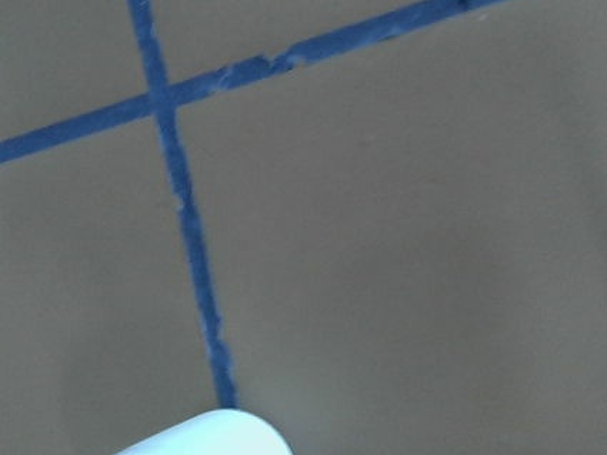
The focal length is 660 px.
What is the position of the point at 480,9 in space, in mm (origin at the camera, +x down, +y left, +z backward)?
(-82, -66, -251)

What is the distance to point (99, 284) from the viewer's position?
0.288m

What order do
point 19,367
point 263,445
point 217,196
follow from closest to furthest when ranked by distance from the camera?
point 263,445
point 217,196
point 19,367

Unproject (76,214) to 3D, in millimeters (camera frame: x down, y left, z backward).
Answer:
(-6, 101, -289)

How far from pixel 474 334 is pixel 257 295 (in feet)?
0.284

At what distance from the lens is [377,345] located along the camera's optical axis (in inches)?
10.38

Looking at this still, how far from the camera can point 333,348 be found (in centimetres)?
26.7

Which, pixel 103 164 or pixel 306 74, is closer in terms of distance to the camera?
pixel 306 74

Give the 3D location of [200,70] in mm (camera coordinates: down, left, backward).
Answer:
(-66, 43, -275)

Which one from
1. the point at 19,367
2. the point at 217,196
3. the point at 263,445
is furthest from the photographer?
the point at 19,367

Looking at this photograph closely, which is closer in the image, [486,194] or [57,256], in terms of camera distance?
[486,194]

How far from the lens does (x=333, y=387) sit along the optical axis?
0.879 ft

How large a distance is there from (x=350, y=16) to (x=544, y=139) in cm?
8.8

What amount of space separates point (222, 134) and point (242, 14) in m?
0.050

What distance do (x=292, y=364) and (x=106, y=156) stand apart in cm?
12.1

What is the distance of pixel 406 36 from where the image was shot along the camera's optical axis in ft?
0.843

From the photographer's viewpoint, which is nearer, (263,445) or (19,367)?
(263,445)

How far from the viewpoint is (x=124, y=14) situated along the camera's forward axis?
281 millimetres

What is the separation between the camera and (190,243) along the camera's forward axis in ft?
0.914

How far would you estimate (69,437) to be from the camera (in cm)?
29.4

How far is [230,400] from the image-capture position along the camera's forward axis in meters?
0.277

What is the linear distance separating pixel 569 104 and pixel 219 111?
0.442ft

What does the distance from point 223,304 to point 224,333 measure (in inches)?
0.47
